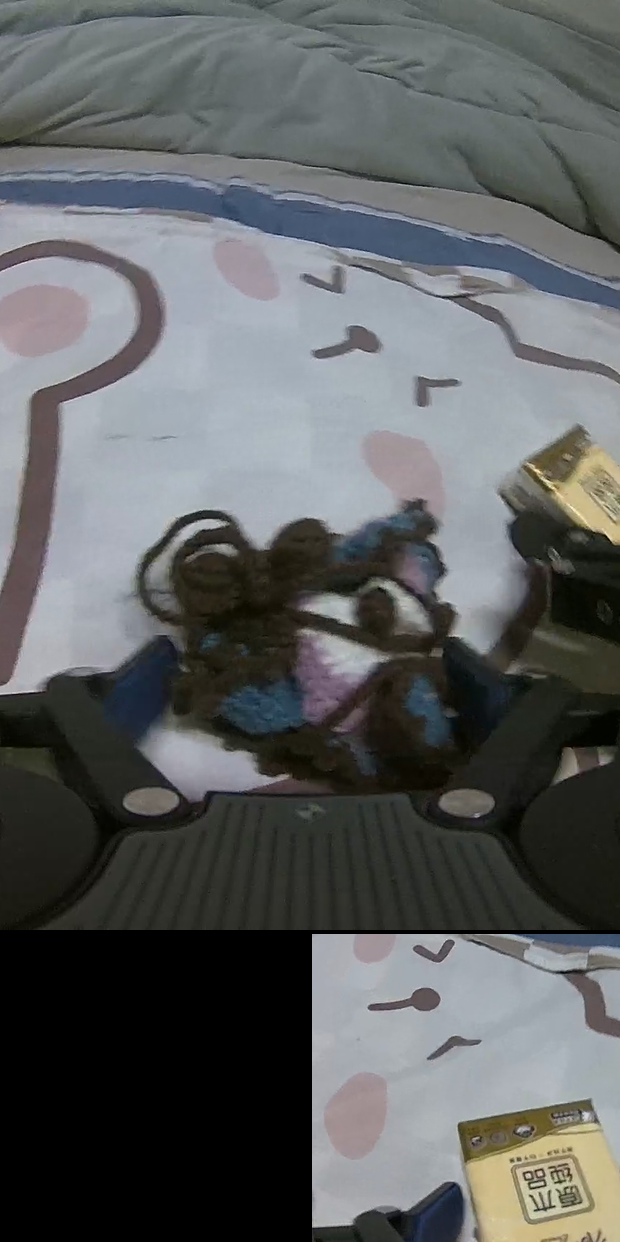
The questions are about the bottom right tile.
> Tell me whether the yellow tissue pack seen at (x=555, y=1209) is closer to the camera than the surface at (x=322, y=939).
yes
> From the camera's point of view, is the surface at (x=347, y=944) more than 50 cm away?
no
